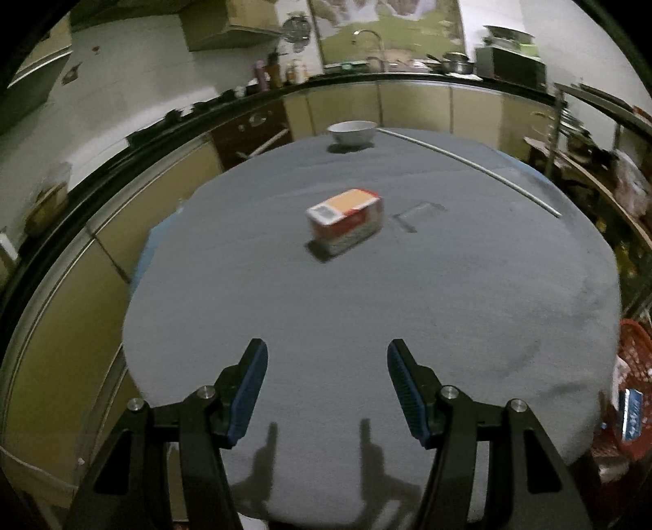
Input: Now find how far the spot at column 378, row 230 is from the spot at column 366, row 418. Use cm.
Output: Looks like 22.9 centimetres.
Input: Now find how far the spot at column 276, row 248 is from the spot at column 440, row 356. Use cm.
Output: Looks like 23.8 centimetres.
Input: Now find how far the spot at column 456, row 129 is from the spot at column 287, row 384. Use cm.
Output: Looks like 159.7 centimetres.
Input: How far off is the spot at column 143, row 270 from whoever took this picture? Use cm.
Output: It's about 35.8 centimetres away.
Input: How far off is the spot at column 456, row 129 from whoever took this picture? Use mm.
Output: Depth: 1151 millimetres.
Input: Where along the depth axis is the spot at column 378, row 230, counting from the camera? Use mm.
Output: About 317 millimetres.
